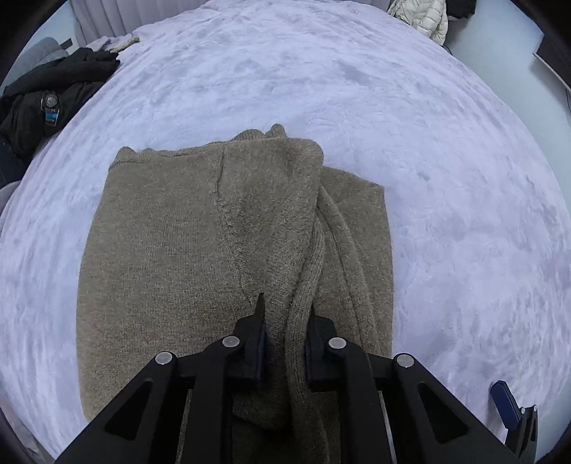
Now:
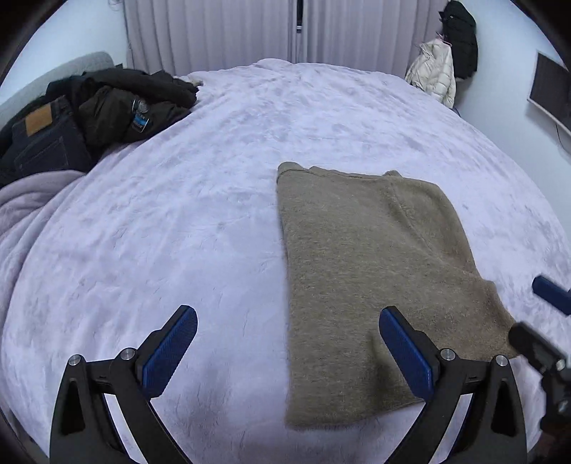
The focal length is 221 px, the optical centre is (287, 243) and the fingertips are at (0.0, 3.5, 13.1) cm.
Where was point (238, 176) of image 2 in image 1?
[102, 170]
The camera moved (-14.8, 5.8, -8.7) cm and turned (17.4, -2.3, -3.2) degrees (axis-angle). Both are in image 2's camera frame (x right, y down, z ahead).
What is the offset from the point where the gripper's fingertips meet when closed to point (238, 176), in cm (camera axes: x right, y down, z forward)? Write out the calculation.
Match in image 1: (102, 170)
Lens distortion: too large to triangulate
Estimated depth ≈ 30.6 cm
Right of the camera ≈ -7.2 cm
Down from the camera ≈ -9.8 cm
Offset = (right, down, depth) − fingertips = (-7.2, -9.8, 30.6) − (0.0, 3.5, 13.1) = (-7.2, -13.3, 17.5) cm
Would closing now pinch that exact spot? no
